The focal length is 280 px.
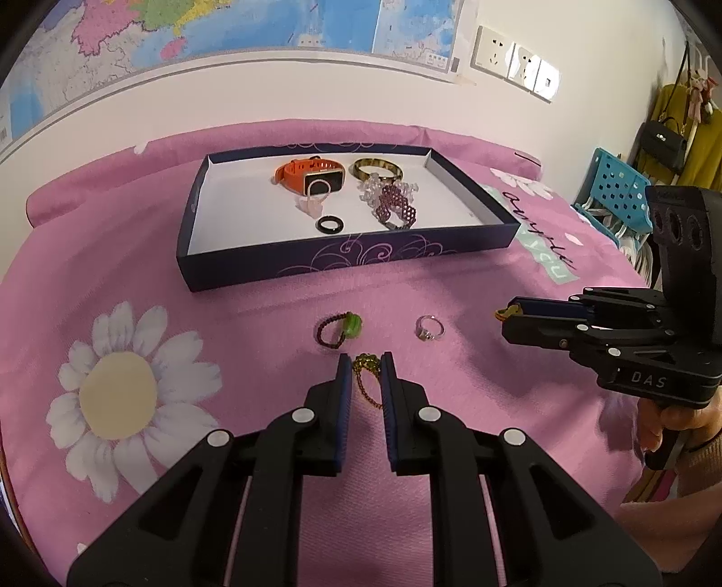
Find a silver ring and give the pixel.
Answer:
[429, 328]

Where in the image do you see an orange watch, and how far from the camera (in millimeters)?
(312, 176), 245 millimeters

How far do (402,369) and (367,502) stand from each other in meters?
0.077

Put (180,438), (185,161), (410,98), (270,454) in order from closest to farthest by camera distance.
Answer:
(270,454), (180,438), (185,161), (410,98)

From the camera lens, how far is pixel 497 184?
0.375 m

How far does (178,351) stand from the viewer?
134mm

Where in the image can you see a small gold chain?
[367,379]

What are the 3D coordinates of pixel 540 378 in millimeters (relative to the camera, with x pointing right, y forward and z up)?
(124, 159, -61)

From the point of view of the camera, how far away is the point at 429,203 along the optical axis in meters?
0.289

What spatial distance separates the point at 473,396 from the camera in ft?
0.481

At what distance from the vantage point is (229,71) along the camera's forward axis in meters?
0.245

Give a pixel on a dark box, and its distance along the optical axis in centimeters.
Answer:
(343, 264), 19.8 centimeters

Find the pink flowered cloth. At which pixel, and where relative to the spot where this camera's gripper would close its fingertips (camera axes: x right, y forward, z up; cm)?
(226, 316), offset (-8.5, 2.7, 1.9)

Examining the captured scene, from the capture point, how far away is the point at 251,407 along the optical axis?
0.124 meters

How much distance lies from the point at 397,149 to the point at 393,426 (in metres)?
0.345

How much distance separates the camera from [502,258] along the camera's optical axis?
24.5 centimetres

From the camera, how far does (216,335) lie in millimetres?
147

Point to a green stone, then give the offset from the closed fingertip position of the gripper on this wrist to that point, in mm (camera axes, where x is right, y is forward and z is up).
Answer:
(340, 330), offset (-14, 35, 11)

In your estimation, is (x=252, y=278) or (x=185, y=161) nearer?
(x=252, y=278)

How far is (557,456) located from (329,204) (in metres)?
0.277

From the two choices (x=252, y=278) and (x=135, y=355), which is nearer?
(x=135, y=355)

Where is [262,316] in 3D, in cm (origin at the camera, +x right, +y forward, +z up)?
(-6.2, 16.2, -1.6)

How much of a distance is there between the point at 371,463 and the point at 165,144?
1.375ft
